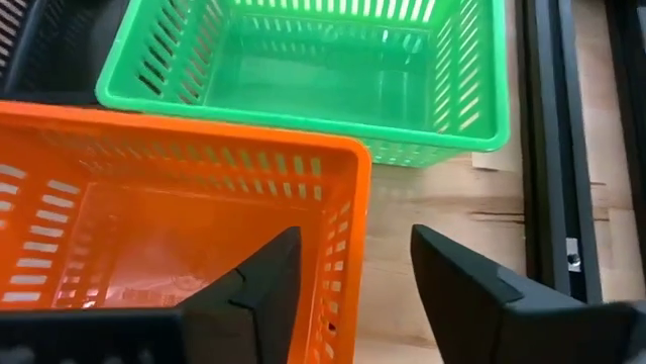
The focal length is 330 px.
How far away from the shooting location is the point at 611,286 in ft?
0.49

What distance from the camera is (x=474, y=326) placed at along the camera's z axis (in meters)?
0.07

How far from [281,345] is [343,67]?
16.3cm

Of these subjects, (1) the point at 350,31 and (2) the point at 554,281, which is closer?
(2) the point at 554,281

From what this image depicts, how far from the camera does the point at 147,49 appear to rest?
0.14 metres

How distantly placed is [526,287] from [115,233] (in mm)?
178

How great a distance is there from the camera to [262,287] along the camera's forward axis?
6.4 centimetres

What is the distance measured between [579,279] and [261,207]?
0.15m

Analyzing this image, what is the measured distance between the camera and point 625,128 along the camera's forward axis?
6.85 inches

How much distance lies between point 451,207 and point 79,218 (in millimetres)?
193

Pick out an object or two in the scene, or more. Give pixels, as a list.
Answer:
- red mesh plastic basket (173, 238)

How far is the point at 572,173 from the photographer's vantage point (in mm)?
160

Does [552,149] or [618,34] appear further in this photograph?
[618,34]

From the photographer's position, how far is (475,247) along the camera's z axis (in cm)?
16.4

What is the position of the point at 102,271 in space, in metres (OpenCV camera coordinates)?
(-0.113, 0.045, 0.160)

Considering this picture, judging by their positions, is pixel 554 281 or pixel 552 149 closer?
pixel 554 281

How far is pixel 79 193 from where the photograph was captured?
0.16 metres

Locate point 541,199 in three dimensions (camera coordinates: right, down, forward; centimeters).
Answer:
(10.4, 0.9, 15.8)
